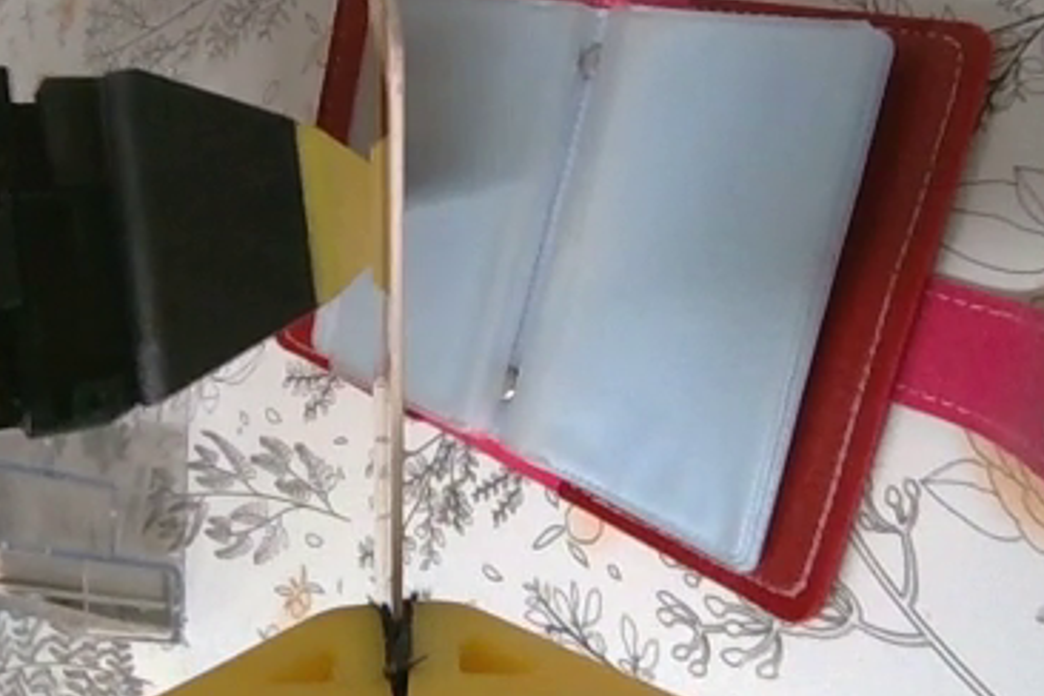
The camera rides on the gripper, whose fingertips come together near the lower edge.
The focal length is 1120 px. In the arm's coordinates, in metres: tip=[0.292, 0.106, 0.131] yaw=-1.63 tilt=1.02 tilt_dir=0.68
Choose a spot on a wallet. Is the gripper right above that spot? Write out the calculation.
Wallet: at (680, 198)
Where the gripper would land: (968, 583)
Offset right in the picture ≈ -0.038 m
Offset up in the picture ≈ 0.069 m
Picture right, in the arm's axes = (cos(yaw), sin(yaw)) = (cos(-1.63), sin(-1.63)) = (-0.059, -0.998)
Picture up, in the arm's axes = (-sin(yaw), cos(yaw)) = (0.998, -0.059)
Move = offset right × picture right + offset up × picture up = -0.038 × (-0.059, -0.998) + 0.069 × (0.998, -0.059) = (0.071, 0.034) m
Target = tip + move = (0.292, 0.106) + (0.071, 0.034) = (0.363, 0.140) m
Length of the move = √(0.071² + 0.034²) = 0.079 m
Lined up (within 0.02 m)? 0.079 ≥ 0.02, so no
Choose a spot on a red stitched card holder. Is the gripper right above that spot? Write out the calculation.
Red stitched card holder: at (934, 89)
Where the gripper would land: (968, 583)
Offset right in the picture ≈ 0.008 m, ignoring height (the point only appears left of the landing spot because of the viewpoint)
Offset up in the picture ≈ 0.077 m
Picture right, in the arm's axes = (cos(yaw), sin(yaw)) = (cos(-1.63), sin(-1.63)) = (-0.059, -0.998)
Picture up, in the arm's axes = (-sin(yaw), cos(yaw)) = (0.998, -0.059)
Move = offset right × picture right + offset up × picture up = 0.008 × (-0.059, -0.998) + 0.077 × (0.998, -0.059) = (0.076, -0.013) m
Target = tip + move = (0.292, 0.106) + (0.076, -0.013) = (0.368, 0.093) m
Length of the move = √(0.076² + (-0.013)²) = 0.077 m
Lined up (within 0.02 m)? 0.077 ≥ 0.02, so no
